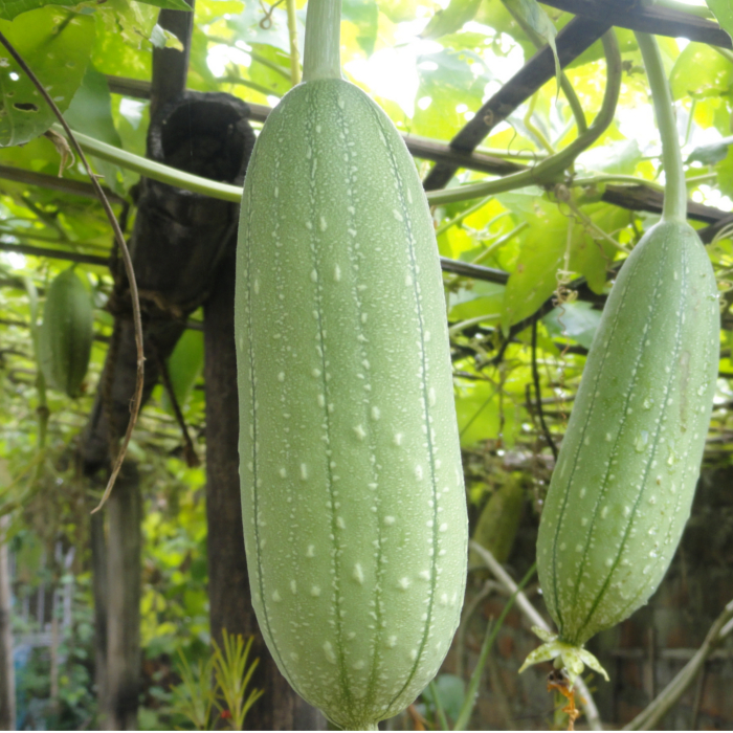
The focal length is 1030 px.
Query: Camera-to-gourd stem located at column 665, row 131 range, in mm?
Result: 528 mm
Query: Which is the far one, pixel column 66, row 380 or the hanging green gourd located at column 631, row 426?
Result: pixel column 66, row 380
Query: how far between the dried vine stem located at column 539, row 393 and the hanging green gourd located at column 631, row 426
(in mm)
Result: 254 mm
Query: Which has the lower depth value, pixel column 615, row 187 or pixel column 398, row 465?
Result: pixel column 398, row 465
